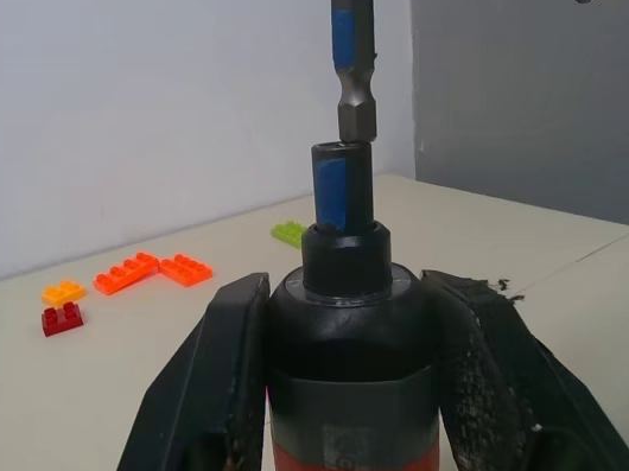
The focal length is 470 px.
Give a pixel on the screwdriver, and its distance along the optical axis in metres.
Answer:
[345,351], 0.078 metres

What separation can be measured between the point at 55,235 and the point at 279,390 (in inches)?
22.18

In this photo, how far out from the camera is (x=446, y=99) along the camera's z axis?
76.0 centimetres

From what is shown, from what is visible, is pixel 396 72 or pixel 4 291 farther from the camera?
pixel 396 72

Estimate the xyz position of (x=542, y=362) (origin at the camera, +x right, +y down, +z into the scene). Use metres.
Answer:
(0.031, 0.017, 0.064)

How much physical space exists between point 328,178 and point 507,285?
0.361 m

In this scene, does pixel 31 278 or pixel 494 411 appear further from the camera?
pixel 31 278

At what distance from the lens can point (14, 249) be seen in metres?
0.541

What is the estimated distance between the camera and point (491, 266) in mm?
438

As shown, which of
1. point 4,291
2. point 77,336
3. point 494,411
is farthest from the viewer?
point 4,291

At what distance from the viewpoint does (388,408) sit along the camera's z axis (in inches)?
3.13

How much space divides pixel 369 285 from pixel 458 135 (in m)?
0.735

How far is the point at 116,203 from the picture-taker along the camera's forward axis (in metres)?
0.590

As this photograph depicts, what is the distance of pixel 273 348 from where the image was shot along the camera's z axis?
84 millimetres

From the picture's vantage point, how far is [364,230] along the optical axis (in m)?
0.084

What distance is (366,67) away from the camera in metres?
0.082

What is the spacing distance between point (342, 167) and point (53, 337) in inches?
15.74

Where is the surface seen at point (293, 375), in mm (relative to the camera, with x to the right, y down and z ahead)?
(-3, 24, 82)
